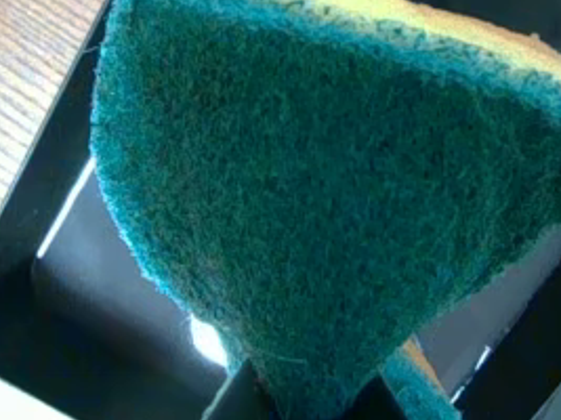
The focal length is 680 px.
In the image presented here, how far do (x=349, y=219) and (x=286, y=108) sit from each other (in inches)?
0.56

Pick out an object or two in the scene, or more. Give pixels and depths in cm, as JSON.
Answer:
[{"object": "teal sponge", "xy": [366, 152], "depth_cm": 7.5}]

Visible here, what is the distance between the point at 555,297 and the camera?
250 mm

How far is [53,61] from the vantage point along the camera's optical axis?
25.3cm

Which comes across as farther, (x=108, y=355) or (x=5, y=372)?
(x=108, y=355)

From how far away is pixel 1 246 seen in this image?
0.242 metres

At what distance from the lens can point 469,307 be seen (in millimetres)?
263

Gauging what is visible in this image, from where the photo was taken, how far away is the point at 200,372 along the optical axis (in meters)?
0.287

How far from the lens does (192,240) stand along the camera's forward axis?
82mm

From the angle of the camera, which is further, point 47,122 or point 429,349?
point 429,349

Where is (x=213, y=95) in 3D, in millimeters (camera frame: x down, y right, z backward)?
(-13, -7, -76)

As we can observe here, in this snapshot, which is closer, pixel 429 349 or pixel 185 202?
pixel 185 202

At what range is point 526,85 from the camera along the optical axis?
0.237 feet

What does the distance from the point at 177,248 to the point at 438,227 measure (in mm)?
31

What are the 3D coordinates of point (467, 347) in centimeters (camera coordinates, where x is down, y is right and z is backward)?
(5.3, 7.3, -26.8)

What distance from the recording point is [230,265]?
0.082 m

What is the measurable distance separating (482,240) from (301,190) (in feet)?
0.071
